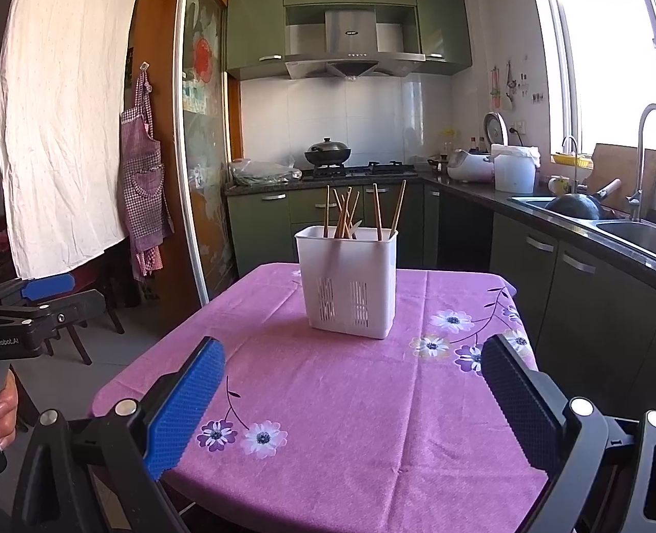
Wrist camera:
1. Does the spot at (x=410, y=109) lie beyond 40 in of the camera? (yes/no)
yes
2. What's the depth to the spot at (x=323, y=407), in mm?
351 mm
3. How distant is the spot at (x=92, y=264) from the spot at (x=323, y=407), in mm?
1998 mm
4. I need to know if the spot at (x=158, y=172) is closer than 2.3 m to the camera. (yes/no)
yes
